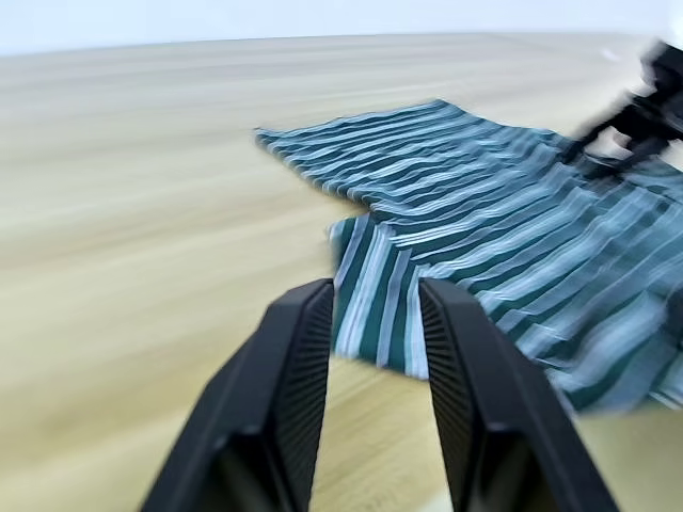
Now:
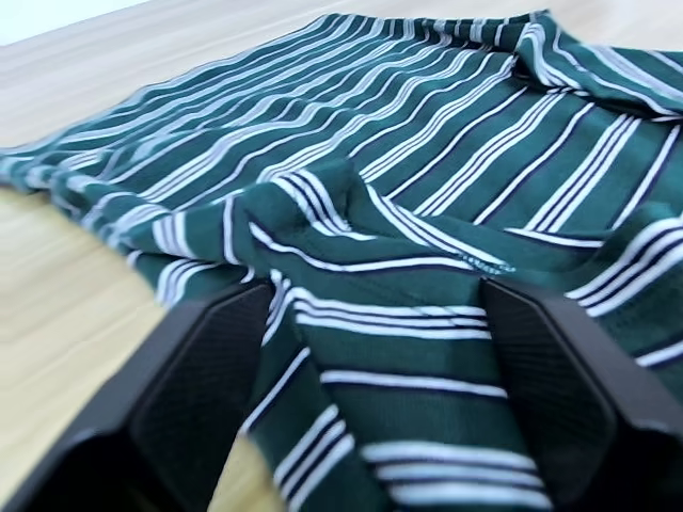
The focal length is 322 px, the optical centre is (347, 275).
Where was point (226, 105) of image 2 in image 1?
[379, 141]
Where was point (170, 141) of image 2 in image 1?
[357, 152]
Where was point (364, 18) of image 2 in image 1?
[458, 109]
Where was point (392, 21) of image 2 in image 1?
[477, 120]
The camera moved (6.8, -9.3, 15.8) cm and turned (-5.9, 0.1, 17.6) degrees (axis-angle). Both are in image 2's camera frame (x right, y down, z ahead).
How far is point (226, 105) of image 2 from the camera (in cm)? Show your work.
In image 1: (379, 141)
Lens distortion: small
Corrected for the turn = (379, 141) rotated by (5.9, -0.1, -17.6) degrees = (331, 97)
Parallax in x = 331 − 226 = 105 px
Pixels from centre = 331 − 347 = -16 px
Depth = (focal length × move right − pixels from centre × move ahead) / parallax = (322 × 6.8 − (-16) × 15.8) / 105 = (2189.6 − (-252.8)) / 105 = 2442.4 / 105 = 23.3 cm
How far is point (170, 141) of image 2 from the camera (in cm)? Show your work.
In image 1: (357, 152)
Lens distortion: small
Corrected for the turn = (357, 152) rotated by (5.9, -0.1, -17.6) degrees = (312, 116)
Parallax in x = 312 − 170 = 142 px
Pixels from centre = 312 − 347 = -35 px
Depth = (focal length × move right − pixels from centre × move ahead) / parallax = (322 × 6.8 − (-35) × 15.8) / 142 = (2189.6 − (-553)) / 142 = 2742.6 / 142 = 19.3 cm
